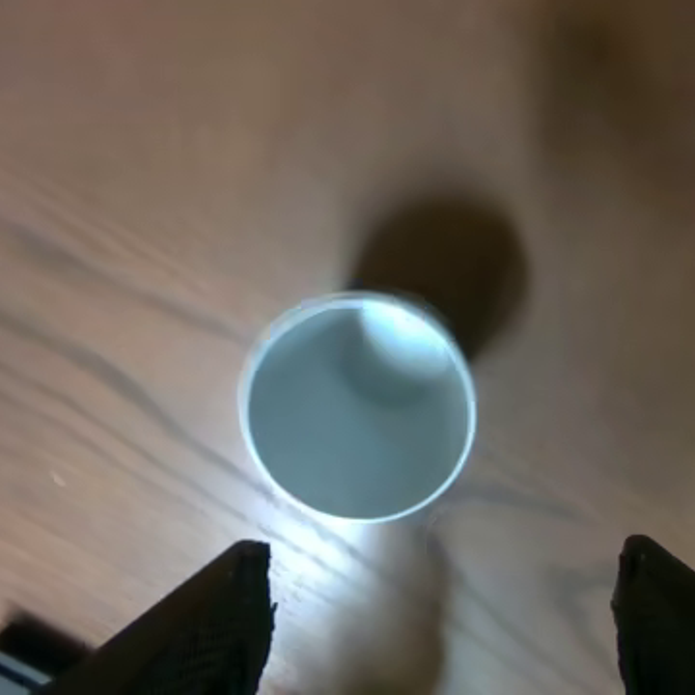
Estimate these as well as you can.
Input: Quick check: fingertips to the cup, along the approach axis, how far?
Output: 0.179 m.
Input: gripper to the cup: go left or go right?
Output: Left.
